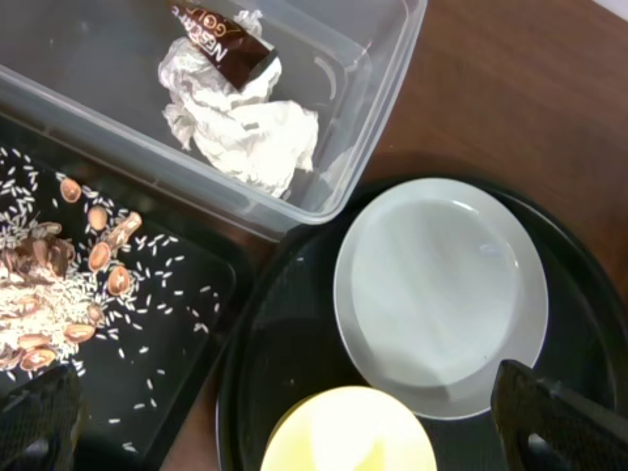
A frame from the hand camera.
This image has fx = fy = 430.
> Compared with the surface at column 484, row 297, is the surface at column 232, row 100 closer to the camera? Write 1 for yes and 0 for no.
1
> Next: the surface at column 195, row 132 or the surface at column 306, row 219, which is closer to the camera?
surface at column 306, row 219
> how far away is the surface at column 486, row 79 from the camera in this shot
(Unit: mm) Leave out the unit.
416
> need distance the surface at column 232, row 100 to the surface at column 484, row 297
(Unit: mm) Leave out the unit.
260
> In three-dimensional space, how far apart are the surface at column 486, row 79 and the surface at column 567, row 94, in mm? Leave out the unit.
94
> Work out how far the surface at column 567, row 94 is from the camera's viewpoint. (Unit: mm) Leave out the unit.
440
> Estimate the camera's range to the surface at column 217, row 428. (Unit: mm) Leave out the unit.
285
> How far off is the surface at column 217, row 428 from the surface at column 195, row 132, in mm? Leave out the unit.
203
